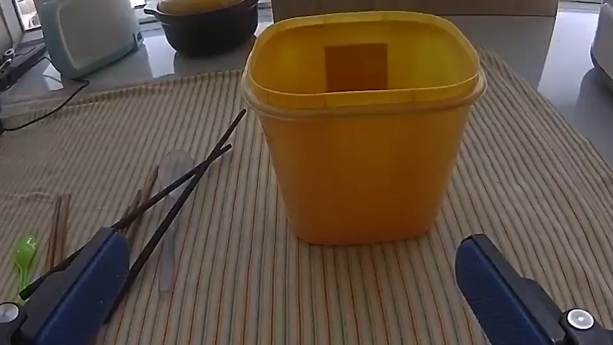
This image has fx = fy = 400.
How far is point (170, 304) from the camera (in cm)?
25.6
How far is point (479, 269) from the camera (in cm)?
8.5
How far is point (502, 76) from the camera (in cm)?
45.7
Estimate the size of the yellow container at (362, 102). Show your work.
Actual size ~ 17.1 cm
Edge pixels: (360, 13), (371, 241)
Apparent size = sqrt((371 - 360)**2 + (241 - 13)**2) = 228 px
